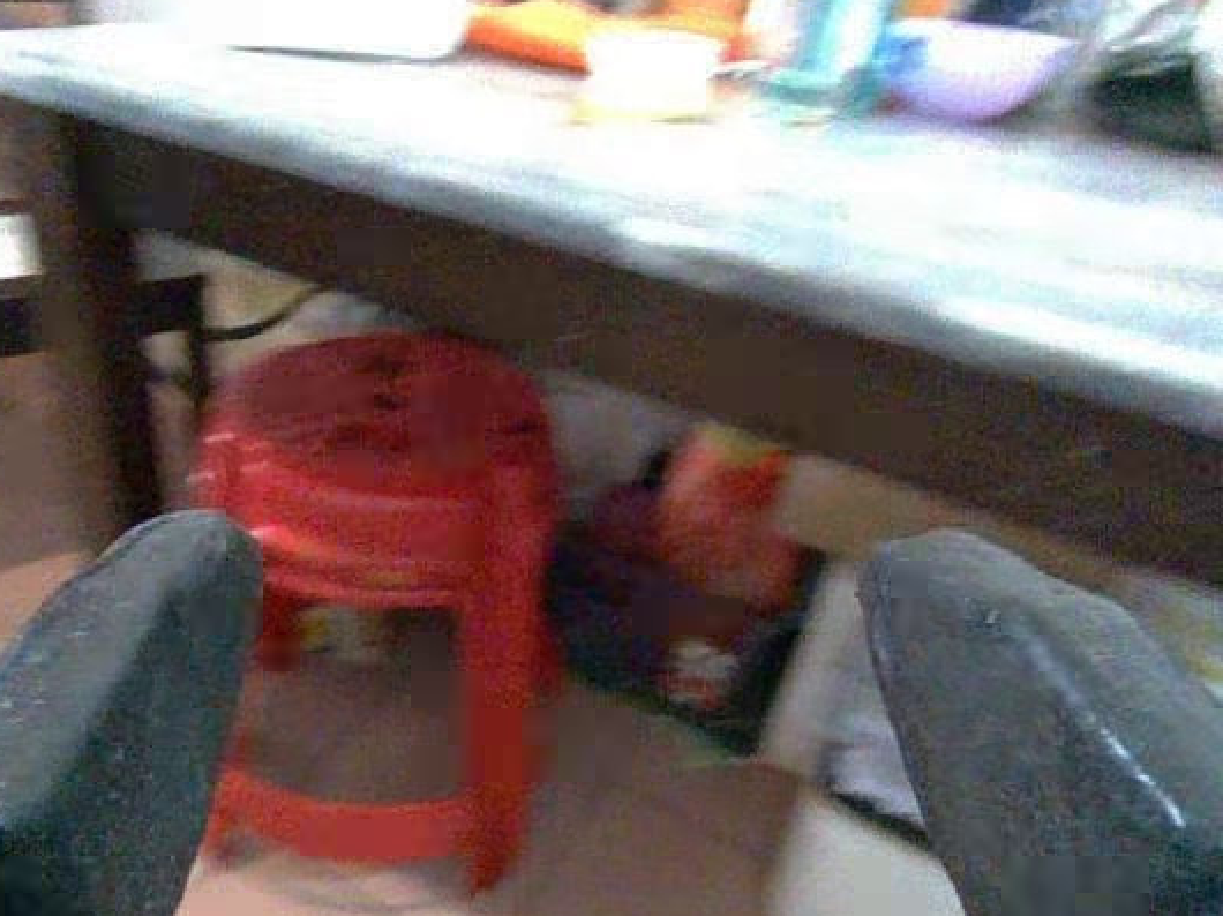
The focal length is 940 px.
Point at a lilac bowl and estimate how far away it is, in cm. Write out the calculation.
Location: (958, 72)
Edges: (892, 62), (1048, 81)
Size in pixels = sqrt((1048 - 892)^2 + (81 - 62)^2) = 157 px
Real size: about 12.4 cm
Depth = focal length * real size / size in pixels = 940 * 12.4 / 157 = 74.2 cm
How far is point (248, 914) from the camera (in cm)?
89.9
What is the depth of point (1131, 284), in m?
0.41
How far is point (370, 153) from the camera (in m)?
0.47
